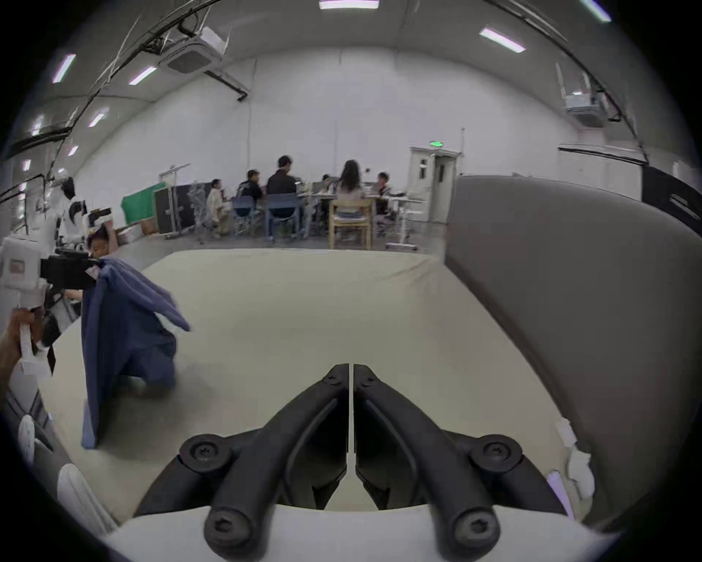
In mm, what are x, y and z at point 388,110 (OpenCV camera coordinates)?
(1028, -4640, 4361)

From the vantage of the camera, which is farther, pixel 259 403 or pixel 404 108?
pixel 404 108

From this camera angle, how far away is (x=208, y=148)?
4667 millimetres

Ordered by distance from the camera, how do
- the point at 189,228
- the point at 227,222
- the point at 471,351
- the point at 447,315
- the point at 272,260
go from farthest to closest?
the point at 189,228 → the point at 227,222 → the point at 272,260 → the point at 447,315 → the point at 471,351

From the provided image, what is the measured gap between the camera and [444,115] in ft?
14.074

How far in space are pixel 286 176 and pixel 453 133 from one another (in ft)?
16.837

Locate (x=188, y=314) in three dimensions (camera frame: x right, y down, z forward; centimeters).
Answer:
(-60.5, 12.2, 61.7)

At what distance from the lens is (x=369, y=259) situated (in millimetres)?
1147

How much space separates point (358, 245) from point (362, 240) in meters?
0.243

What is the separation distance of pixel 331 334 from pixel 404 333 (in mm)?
217

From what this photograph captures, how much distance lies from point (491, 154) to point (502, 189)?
6.606 m

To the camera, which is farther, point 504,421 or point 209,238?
point 209,238

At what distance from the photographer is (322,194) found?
3227 mm

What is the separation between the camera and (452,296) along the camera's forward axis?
0.792m

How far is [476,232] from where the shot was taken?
32.15 inches

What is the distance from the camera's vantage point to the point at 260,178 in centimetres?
522.8

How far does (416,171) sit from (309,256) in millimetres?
5430

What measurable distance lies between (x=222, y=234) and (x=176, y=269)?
3367 mm

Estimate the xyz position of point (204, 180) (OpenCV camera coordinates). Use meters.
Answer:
(-4.736, -3.254, 5.141)

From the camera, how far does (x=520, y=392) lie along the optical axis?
0.358 meters

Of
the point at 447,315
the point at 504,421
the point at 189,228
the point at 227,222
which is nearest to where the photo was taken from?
the point at 504,421

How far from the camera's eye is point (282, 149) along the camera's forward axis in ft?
15.997

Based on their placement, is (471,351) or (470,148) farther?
(470,148)
